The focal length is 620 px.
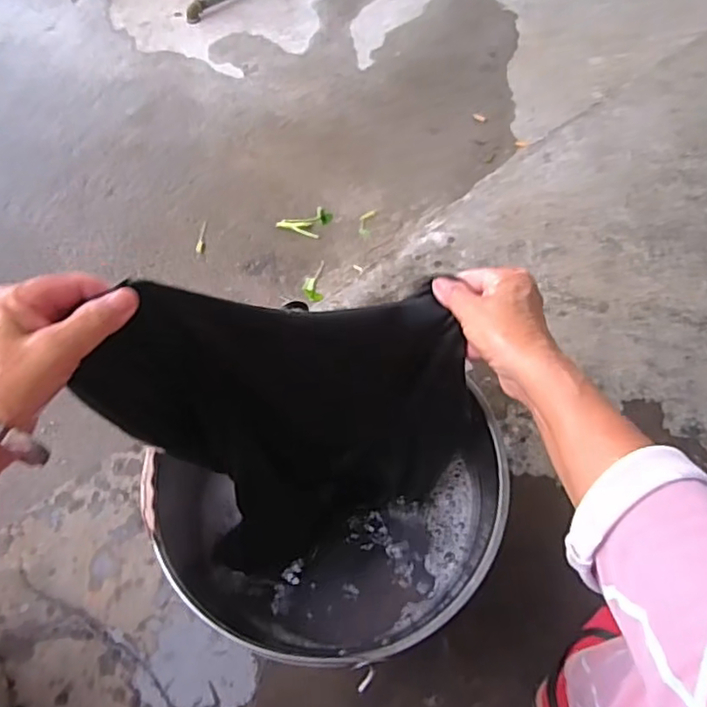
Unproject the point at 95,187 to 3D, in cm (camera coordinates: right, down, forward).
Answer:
(-53.8, -34.7, 129.1)

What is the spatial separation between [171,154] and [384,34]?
629 millimetres

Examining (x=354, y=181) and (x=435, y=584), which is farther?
(x=354, y=181)

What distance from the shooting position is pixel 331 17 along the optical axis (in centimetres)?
155.1

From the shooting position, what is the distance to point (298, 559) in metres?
0.64

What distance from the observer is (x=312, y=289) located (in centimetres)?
110.2

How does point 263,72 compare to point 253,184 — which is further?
point 263,72

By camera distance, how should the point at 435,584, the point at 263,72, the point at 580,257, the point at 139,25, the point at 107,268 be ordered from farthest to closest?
the point at 139,25
the point at 263,72
the point at 107,268
the point at 580,257
the point at 435,584

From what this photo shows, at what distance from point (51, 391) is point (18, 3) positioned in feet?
6.14

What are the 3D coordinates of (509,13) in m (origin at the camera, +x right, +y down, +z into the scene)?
(0.394, -0.860, 1.565)

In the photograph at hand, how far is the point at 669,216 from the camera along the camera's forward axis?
42.50 inches

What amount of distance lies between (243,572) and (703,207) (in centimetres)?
98.4

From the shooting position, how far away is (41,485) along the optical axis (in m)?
0.96

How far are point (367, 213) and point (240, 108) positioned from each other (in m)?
0.44

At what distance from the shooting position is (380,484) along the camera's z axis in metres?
0.63

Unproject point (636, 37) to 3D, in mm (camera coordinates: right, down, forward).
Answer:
(658, -735, 1437)

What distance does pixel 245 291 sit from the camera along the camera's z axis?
1.12 metres

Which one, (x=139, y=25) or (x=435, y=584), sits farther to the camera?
(x=139, y=25)

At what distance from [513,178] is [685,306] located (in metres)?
0.36

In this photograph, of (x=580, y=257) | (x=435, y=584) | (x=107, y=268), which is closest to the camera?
(x=435, y=584)

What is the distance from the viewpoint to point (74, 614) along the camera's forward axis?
79.0 cm

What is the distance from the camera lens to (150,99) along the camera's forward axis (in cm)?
142.7

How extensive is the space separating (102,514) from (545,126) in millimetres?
1087
